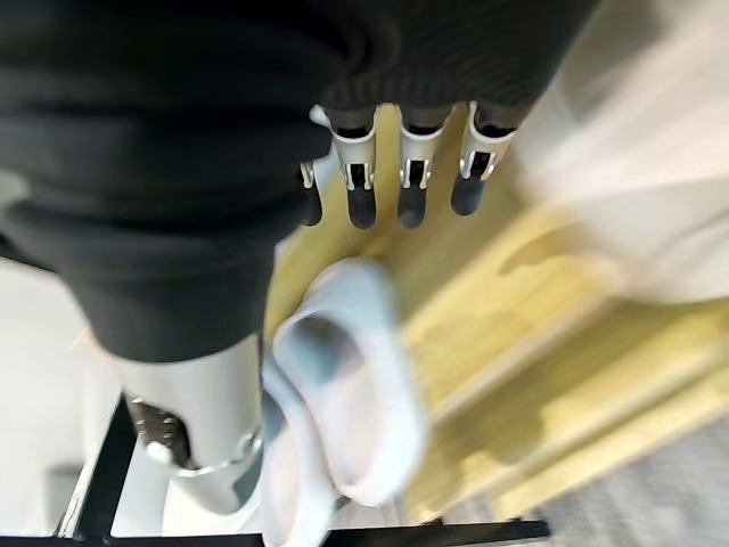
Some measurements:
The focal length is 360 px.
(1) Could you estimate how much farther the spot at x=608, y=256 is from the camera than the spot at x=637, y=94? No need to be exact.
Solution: 4 cm
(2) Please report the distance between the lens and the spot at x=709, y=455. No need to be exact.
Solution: 44 cm
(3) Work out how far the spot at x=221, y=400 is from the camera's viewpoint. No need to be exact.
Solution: 6 cm
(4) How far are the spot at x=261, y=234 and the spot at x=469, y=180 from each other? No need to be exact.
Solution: 11 cm
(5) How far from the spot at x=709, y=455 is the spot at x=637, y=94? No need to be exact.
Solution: 54 cm
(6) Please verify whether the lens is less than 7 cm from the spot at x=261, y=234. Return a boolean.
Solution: true
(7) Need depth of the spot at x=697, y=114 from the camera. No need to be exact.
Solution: 12 cm
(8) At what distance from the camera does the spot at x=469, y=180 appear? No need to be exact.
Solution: 14 cm
